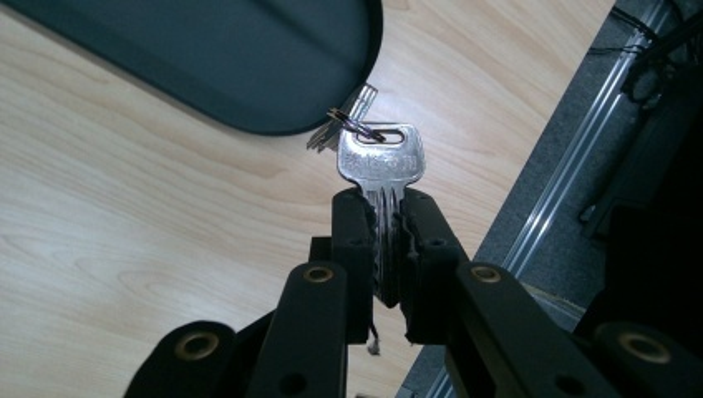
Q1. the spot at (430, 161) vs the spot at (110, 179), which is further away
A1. The spot at (430, 161).

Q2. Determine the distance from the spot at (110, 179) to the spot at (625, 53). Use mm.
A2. 1339 millimeters.

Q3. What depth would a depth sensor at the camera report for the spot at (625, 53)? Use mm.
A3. 1060 millimeters.

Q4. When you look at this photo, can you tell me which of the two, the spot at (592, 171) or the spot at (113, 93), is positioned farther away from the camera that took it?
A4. The spot at (592, 171).

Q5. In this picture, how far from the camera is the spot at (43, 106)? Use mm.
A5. 237 millimeters.

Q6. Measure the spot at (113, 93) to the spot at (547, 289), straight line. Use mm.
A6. 1311 millimeters.

